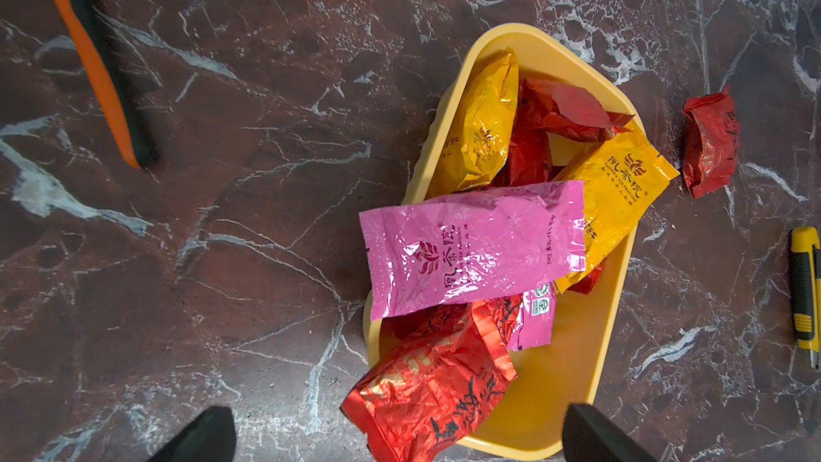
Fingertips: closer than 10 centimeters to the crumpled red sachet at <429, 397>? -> Yes.
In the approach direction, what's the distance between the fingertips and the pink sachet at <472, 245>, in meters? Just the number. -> 0.090
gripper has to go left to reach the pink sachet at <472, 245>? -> No.
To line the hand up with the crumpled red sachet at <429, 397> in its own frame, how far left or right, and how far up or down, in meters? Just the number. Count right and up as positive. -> [0.015, -0.057]
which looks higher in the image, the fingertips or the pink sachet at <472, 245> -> The pink sachet at <472, 245>.
